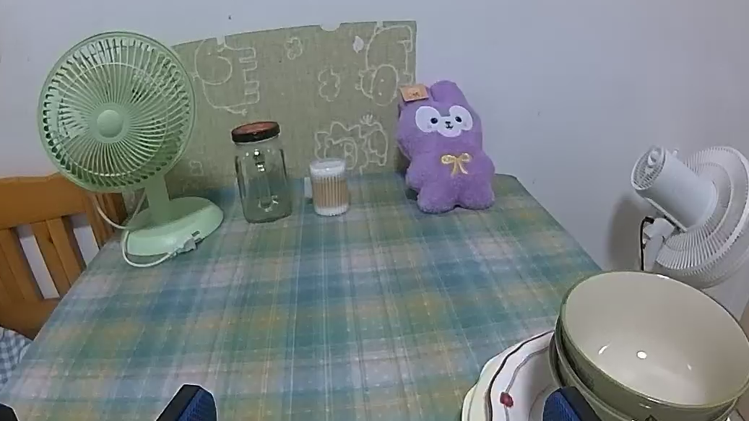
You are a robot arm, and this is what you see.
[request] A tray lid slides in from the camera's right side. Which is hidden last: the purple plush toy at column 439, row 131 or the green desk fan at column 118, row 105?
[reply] the green desk fan
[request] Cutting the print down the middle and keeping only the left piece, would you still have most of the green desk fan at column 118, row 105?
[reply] yes
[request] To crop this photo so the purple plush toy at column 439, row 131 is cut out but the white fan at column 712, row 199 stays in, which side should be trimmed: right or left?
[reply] left
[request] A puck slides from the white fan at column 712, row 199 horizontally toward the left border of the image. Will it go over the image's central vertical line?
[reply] yes
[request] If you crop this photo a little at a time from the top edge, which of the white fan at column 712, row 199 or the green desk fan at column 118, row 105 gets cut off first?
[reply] the green desk fan
